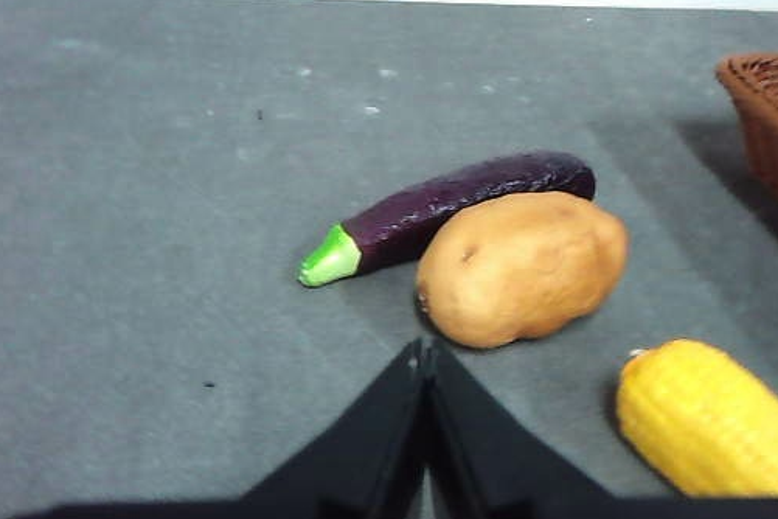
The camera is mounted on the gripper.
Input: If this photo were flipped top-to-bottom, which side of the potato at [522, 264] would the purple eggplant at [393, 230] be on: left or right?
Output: Left
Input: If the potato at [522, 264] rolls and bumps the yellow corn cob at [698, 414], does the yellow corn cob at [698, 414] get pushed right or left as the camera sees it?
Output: Right
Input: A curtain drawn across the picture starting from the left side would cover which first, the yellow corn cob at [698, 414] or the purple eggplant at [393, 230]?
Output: The purple eggplant
